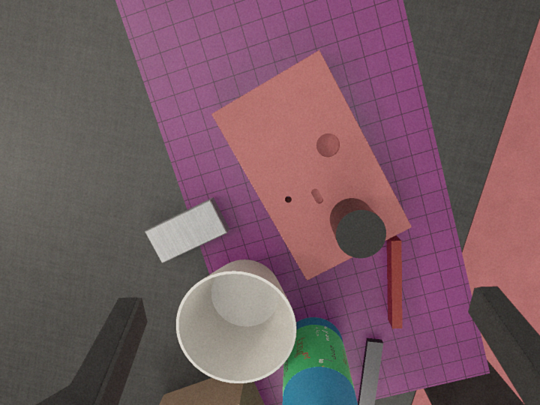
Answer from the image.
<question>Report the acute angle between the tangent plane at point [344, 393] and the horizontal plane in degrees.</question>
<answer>62°.</answer>
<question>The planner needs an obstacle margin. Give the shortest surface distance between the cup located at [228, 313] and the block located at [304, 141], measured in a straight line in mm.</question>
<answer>22 mm.</answer>
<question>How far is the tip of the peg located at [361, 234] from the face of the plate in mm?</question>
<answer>49 mm.</answer>
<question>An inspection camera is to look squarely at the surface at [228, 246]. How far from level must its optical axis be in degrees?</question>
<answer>90°.</answer>
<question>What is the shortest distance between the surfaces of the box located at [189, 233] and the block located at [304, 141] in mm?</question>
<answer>40 mm.</answer>
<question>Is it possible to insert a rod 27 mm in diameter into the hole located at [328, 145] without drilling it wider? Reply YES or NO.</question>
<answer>NO.</answer>
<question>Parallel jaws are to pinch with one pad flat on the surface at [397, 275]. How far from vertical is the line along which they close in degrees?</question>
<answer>0°.</answer>
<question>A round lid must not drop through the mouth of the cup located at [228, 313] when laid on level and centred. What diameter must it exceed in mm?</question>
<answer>89 mm.</answer>
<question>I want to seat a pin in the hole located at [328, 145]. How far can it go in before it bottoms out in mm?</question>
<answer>8 mm.</answer>
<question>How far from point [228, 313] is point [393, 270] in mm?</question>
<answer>156 mm.</answer>
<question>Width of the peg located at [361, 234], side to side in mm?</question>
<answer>35 mm.</answer>
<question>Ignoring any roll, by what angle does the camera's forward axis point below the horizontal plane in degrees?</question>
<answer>79°.</answer>
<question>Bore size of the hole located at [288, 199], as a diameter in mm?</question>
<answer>6 mm.</answer>
